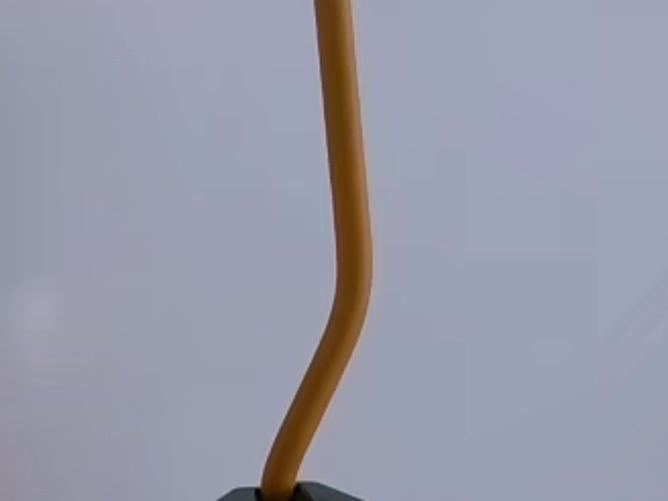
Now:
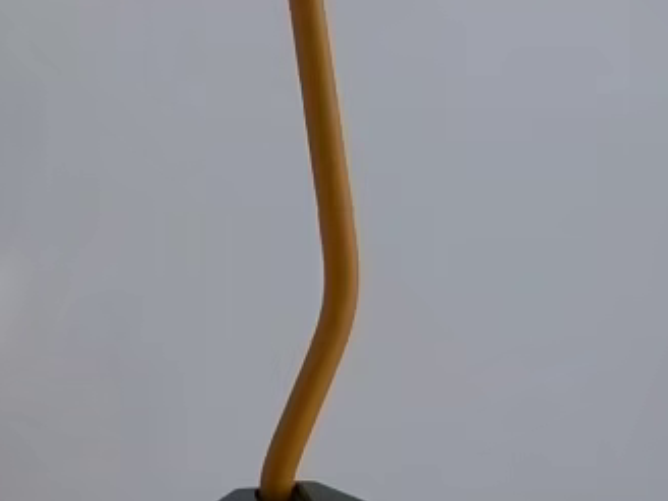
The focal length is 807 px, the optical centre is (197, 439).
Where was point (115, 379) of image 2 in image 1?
[154, 410]
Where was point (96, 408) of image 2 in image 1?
[134, 437]
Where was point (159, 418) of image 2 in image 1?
[196, 452]
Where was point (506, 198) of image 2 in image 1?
[548, 263]
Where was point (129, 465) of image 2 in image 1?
[162, 496]
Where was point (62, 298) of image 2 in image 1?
[109, 327]
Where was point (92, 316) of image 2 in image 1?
[137, 347]
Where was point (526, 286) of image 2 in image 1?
[564, 349]
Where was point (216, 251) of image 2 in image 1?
[264, 293]
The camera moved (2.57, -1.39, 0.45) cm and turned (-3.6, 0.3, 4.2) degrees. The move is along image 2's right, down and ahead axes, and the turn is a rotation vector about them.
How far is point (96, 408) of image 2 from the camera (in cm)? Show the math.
Same point in image 1: (134, 437)
Lens distortion: small
With the camera's turn undone = (134, 437) rotated by (3.6, -0.3, -4.2) degrees = (128, 391)
Shift in x = 128 − 96 = 32 px
Pixels from centre = 128 − 197 = -69 px
Depth = (focal length × move right − pixels from centre × move ahead) / shift = (807 × 2.57 − (-69) × 0.45) / 32 = (2073.99 − (-31.05)) / 32 = 2105.04 / 32 = 65.8 cm
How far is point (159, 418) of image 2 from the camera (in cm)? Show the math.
Same point in image 1: (196, 452)
Lens distortion: small
With the camera's turn undone = (196, 452) rotated by (3.6, -0.3, -4.2) degrees = (191, 402)
Shift in x = 191 − 159 = 32 px
Pixels from centre = 191 − 197 = -6 px
Depth = (focal length × move right − pixels from centre × move ahead) / shift = (807 × 2.57 − (-6) × 0.45) / 32 = (2073.99 − (-2.7)) / 32 = 2076.69 / 32 = 64.9 cm
